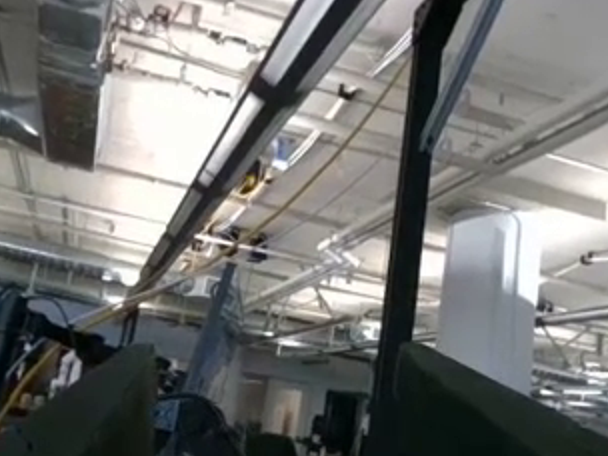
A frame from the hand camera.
Query: Please give distance of the spot at [583, 347] from the spot at [515, 235]. Report lengths in meters.
Result: around 2.21 m
Query: How far off is the spot at [461, 267] from whoever took this picture, in meters?
Result: around 4.46 m
Query: What's the camera's distance to the spot at [515, 235], in meters?
Result: around 4.30 m
Query: The spot at [461, 267] to the spot at [21, 69], how far, in meters?
Result: around 3.03 m
Query: The spot at [527, 213]: less than 10 m from camera? Reply YES or NO.
Result: YES
Query: Could you work out the distance between the spot at [527, 213] and the spot at [395, 353], in meters?
Result: around 3.87 m
Query: Check which of the spot at [311, 151] and the spot at [395, 353] is farther from the camera.
Result: the spot at [311, 151]
